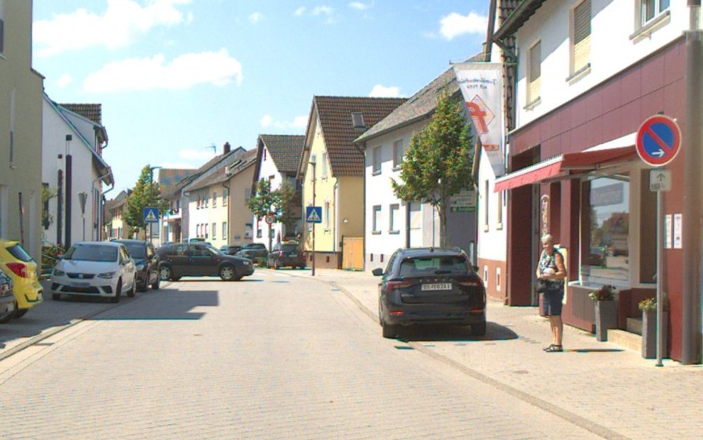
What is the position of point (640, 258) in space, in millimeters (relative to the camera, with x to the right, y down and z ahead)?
(4427, 577, 18215)

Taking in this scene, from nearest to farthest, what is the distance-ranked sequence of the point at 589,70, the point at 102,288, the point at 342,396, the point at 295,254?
the point at 342,396 → the point at 589,70 → the point at 102,288 → the point at 295,254

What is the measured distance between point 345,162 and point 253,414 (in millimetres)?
57029

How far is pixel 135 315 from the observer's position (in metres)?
24.0

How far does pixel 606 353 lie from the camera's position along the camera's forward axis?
53.1 feet

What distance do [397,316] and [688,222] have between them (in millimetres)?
5501

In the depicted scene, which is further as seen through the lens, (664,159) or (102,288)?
(102,288)

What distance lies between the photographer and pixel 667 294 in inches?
617

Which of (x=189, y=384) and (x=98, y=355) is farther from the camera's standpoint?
(x=98, y=355)

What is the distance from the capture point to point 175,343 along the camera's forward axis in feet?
56.3

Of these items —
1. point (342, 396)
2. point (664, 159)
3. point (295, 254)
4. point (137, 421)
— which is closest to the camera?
point (137, 421)

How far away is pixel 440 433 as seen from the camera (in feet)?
30.6

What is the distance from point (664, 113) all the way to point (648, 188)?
11.2 feet

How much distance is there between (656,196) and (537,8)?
8.67m

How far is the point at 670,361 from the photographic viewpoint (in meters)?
15.2

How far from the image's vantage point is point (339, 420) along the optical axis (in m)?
9.71

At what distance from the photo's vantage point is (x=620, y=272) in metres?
19.1

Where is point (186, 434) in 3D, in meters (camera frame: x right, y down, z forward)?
(-1.26, 1.57, 8.72)

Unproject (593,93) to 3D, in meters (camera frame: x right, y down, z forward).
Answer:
(4.12, -2.06, 20.18)

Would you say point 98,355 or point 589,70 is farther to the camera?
point 589,70

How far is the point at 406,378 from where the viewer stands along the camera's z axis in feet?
43.6

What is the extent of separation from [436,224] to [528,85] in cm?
2181

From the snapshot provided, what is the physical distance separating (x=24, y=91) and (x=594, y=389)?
2689cm
